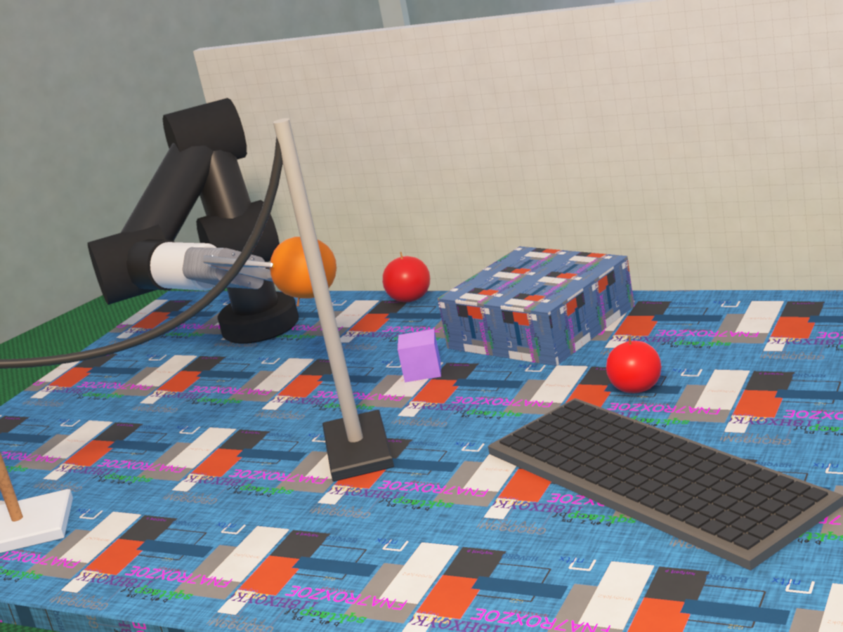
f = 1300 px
Query: Depth estimate for the box near (537, 304), please.
Result: 1.58 metres.
Query: What distance separates the keyboard near (669, 481) from the camera?
Result: 1.25 metres.
Query: Point (714, 618) or the block near (419, 355), which one's closer?
Result: Point (714, 618).
Query: How far is point (512, 202) from where the picture was taken?
Result: 2.05 metres.
